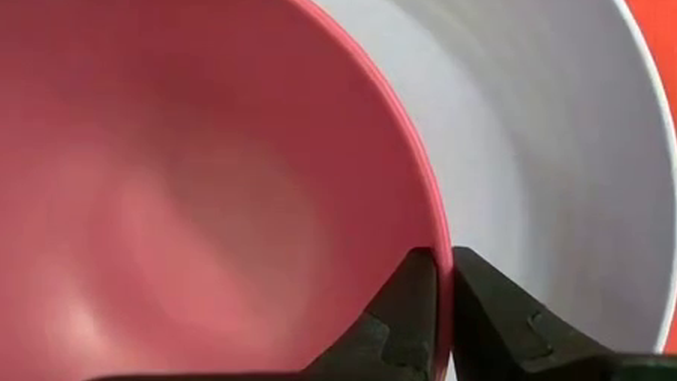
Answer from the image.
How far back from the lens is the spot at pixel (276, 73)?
13.0 centimeters
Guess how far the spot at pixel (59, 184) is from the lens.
15.7 centimeters
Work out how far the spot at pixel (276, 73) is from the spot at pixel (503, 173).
8.0 centimeters
